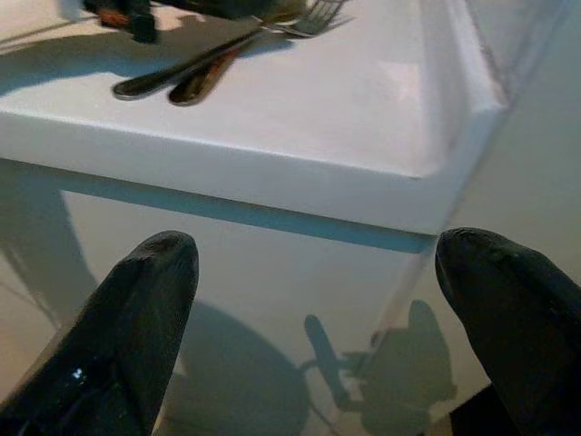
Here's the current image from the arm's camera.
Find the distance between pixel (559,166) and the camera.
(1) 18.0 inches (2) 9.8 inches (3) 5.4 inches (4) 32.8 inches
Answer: (3)
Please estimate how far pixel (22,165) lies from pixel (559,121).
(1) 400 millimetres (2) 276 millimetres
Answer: (2)
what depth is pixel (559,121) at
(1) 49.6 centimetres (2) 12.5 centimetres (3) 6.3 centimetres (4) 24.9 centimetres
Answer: (2)
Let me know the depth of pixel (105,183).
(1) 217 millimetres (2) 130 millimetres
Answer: (1)
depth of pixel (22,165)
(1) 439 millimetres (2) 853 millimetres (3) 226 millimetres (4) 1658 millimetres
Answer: (3)
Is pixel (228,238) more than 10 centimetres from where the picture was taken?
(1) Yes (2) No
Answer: (1)
